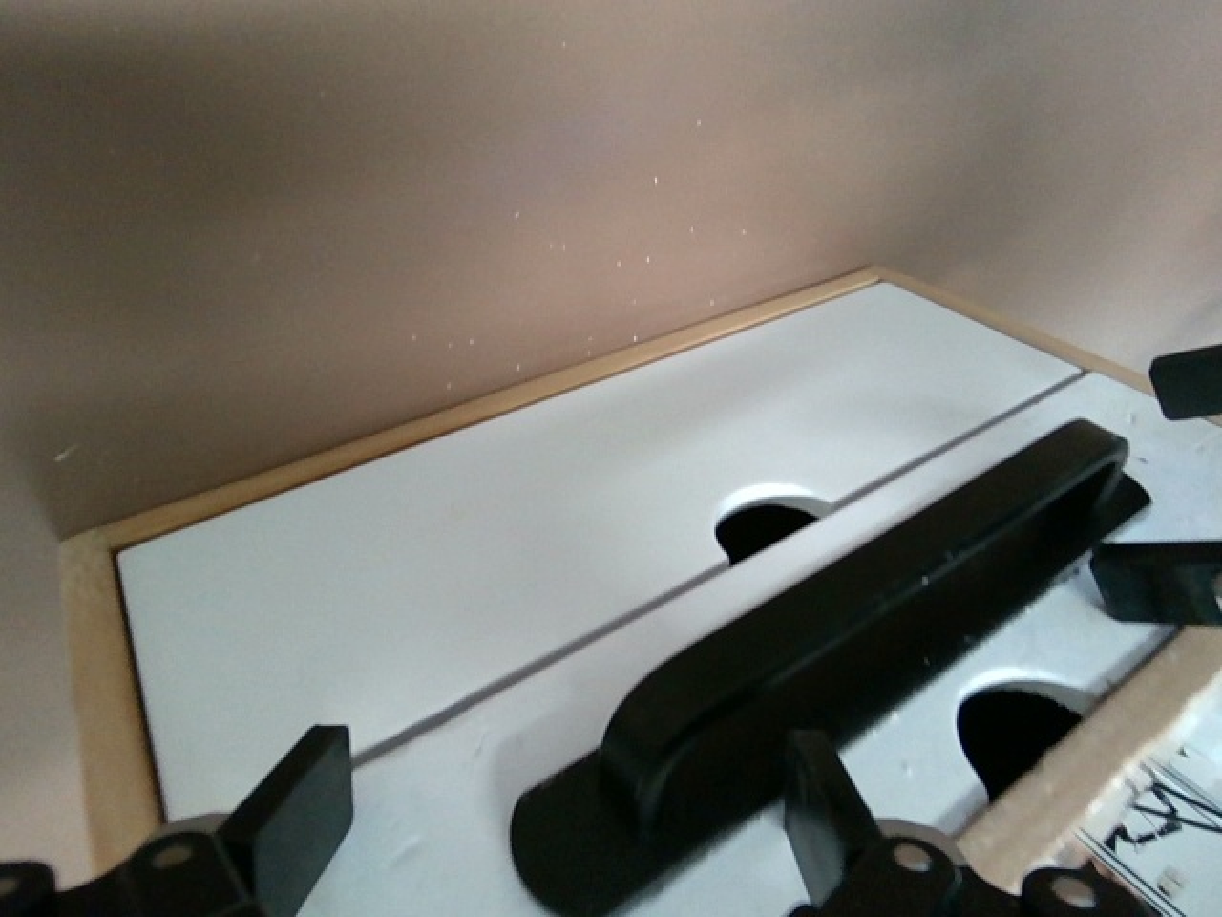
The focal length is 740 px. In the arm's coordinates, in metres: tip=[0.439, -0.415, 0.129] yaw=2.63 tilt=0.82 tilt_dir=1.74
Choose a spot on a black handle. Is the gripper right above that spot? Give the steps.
Black handle: pixel (860, 652)
Spot straight below the gripper: (570, 746)
Gap right in the image: about 0.066 m
Gap up in the image: about 0.007 m
Image right, in the arm's axes = (cos(yaw), sin(yaw)) = (cos(2.63), sin(2.63)) = (-0.872, 0.490)
Image up, in the arm's axes = (-sin(yaw), cos(yaw)) = (-0.490, -0.872)
Move = gap right * image right + gap up * image up = 0.066 * (-0.872, 0.490) + 0.007 * (-0.490, -0.872) = (-0.061, 0.026) m
Target = tip + move = (0.439, -0.415) + (-0.061, 0.026) = (0.378, -0.389) m
Length of the move = sqrt((-0.061)^2 + 0.026^2) = 0.066 m
Lined up (within 0.02 m)? 0.066 >= 0.02, so no
